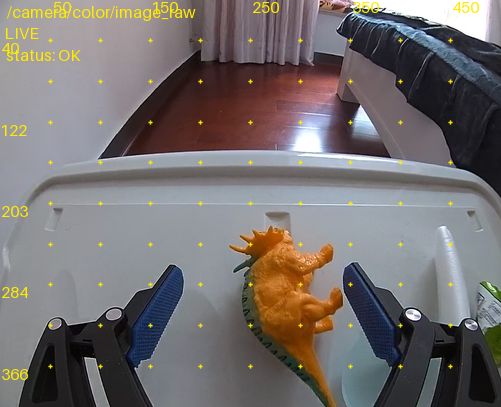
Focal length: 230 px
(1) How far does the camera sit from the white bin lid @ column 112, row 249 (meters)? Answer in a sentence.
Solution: The camera is separated from the white bin lid @ column 112, row 249 by 0.160 metres.
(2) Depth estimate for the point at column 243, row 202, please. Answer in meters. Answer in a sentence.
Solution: The depth of the point at column 243, row 202 is 0.188 metres.
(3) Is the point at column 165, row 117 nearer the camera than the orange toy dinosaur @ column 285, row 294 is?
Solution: Nope.
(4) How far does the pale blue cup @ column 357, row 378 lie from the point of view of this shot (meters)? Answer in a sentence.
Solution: From the viewpoint of this photo, the pale blue cup @ column 357, row 378 is 0.101 metres away.
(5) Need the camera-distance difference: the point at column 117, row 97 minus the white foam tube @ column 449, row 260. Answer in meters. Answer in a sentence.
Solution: Relative to the white foam tube @ column 449, row 260, the point at column 117, row 97 is further back by 0.604 metres.
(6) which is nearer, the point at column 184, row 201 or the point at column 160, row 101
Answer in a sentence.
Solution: Checking the point at column 184, row 201 against the point at column 160, row 101, the one with less depth is the point at column 184, row 201.
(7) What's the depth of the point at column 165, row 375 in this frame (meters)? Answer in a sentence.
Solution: The range from the camera to the point at column 165, row 375 is 0.106 metres.
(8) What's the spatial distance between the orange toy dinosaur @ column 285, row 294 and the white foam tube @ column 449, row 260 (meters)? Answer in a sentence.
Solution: The distance from the orange toy dinosaur @ column 285, row 294 to the white foam tube @ column 449, row 260 is 0.119 metres.
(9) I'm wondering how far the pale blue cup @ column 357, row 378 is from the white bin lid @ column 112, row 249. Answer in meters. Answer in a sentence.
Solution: The distance from the white bin lid @ column 112, row 249 to the pale blue cup @ column 357, row 378 is 0.198 metres.
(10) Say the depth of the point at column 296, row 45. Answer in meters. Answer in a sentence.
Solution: In camera coordinates, the point at column 296, row 45 has a depth of 1.320 metres.
